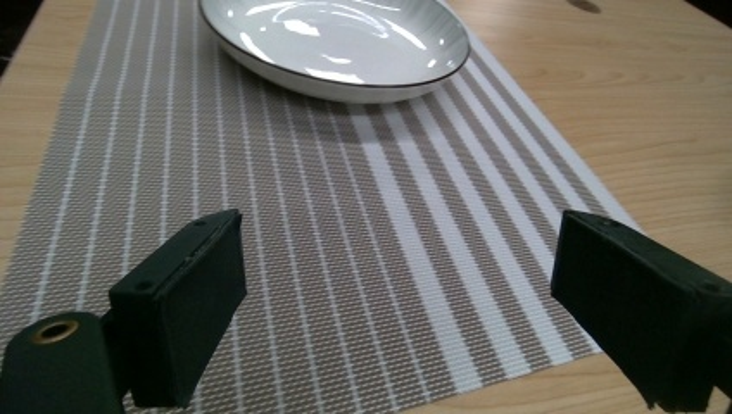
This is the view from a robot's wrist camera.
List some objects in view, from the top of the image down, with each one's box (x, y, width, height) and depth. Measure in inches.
white ceramic bowl: [200, 0, 270, 104], 11.0 in
gray striped placemat: [0, 0, 630, 412], 6.8 in

